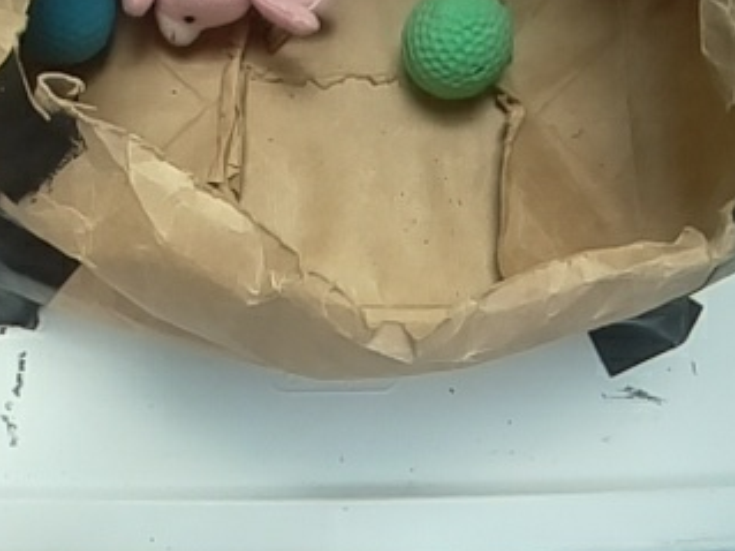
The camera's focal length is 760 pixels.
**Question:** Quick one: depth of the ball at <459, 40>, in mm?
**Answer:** 284

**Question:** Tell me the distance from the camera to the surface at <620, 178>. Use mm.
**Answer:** 319

